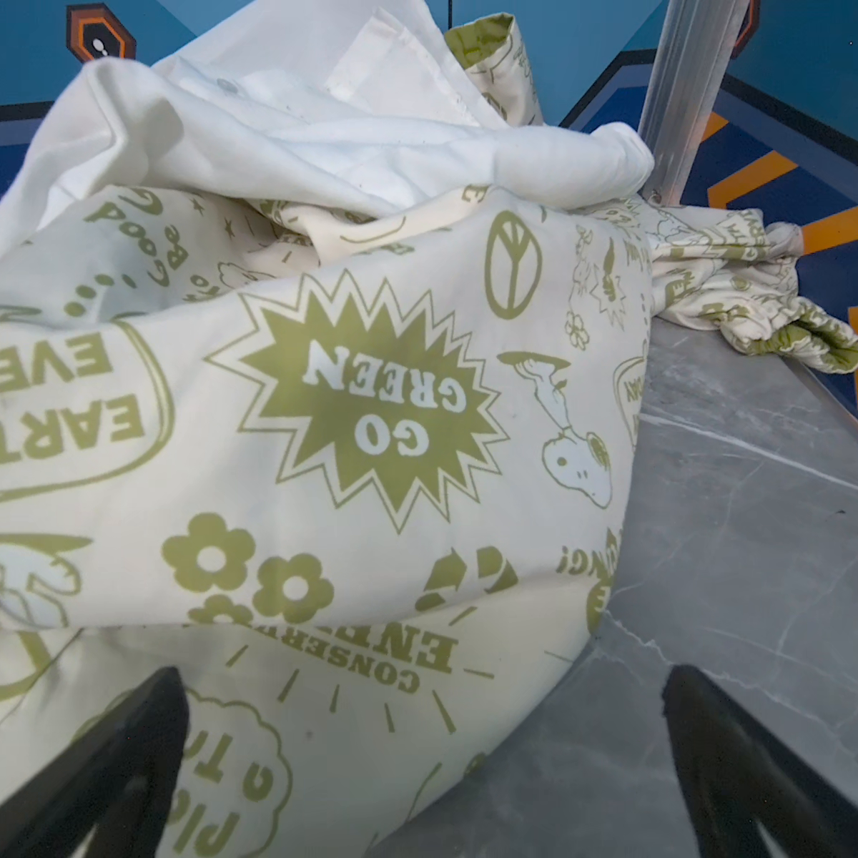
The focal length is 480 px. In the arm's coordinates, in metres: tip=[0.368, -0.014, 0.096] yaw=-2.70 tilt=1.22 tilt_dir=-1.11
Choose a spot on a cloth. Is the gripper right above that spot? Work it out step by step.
Cloth: at (238, 433)
Going straight down, the gripper lands at: (427, 744)
Gap right in the image ≈ -0.038 m
Gap up in the image ≈ 0.042 m
Image right, in the arm's axes = (cos(yaw), sin(yaw)) = (cos(-2.70), sin(-2.70)) = (-0.904, -0.427)
Image up, in the arm's axes = (-sin(yaw), cos(yaw)) = (0.427, -0.904)
Move = gap right × image right + gap up × image up = -0.038 × (-0.904, -0.427) + 0.042 × (0.427, -0.904) = (0.052, -0.022) m
Target = tip + move = (0.368, -0.014) + (0.052, -0.022) = (0.420, -0.036) m
Length of the move = √(0.052² + (-0.022)²) = 0.056 m
Lined up (within 0.02 m)? 0.056 ≥ 0.02, so no
